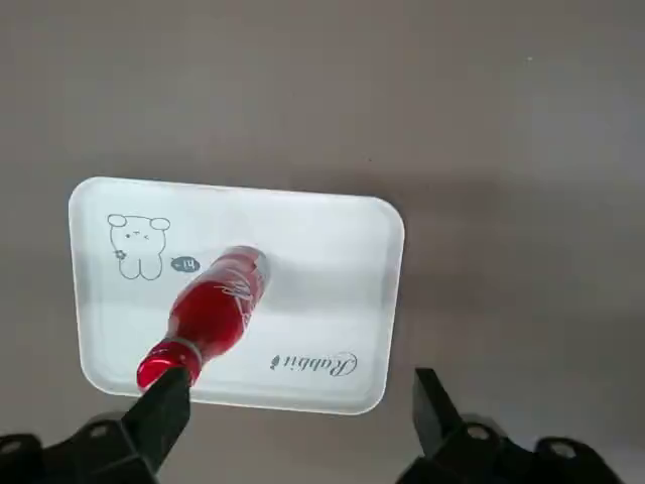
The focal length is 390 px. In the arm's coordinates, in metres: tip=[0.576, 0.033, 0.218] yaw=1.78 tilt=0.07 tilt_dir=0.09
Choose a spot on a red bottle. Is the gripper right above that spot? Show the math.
Red bottle: pixel (212, 310)
Spot straight below the gripper: (321, 255)
Offset right in the image ≈ -0.065 m
Offset up in the image ≈ -0.007 m
Image right, in the arm's axes = (cos(yaw), sin(yaw)) = (cos(1.78), sin(1.78)) = (-0.208, 0.978)
Image up, in the arm's axes = (-sin(yaw), cos(yaw)) = (-0.978, -0.208)
Move = offset right × image right + offset up × image up = -0.065 × (-0.208, 0.978) + (-0.007) × (-0.978, -0.208) = (0.020, -0.062) m
Target = tip + move = (0.576, 0.033) + (0.020, -0.062) = (0.596, -0.029) m
Length of the move = √(0.020² + (-0.062)²) = 0.065 m
Lined up (within 0.02 m)? 0.065 ≥ 0.02, so no
